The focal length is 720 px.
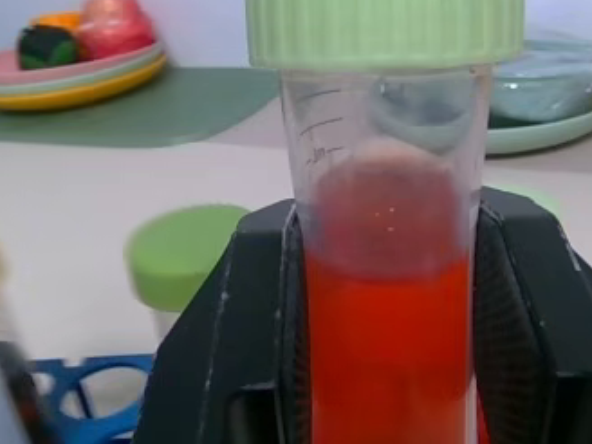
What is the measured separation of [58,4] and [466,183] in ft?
2.70

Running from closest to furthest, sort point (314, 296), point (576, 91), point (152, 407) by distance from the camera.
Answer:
point (152, 407), point (314, 296), point (576, 91)

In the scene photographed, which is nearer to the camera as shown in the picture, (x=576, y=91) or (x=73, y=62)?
(x=576, y=91)

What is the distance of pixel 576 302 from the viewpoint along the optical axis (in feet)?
0.23

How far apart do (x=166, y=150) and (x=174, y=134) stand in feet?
0.11

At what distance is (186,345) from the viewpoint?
7.1 centimetres

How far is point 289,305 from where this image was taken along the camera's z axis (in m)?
0.08

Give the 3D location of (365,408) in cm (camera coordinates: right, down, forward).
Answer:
(0.9, 2.4, 9.2)

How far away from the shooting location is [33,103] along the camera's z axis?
0.68 meters

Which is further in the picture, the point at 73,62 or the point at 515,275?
the point at 73,62

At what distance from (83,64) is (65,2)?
0.383 feet

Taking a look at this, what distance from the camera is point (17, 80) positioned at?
0.68 meters

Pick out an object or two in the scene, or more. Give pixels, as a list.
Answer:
- upright red test tube (388, 322)

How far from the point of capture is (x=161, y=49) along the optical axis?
752 millimetres

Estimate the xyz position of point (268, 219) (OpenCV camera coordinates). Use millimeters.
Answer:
(-4, 0, 93)

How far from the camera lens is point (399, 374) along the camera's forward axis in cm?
9.0

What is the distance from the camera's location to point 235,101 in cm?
67.3
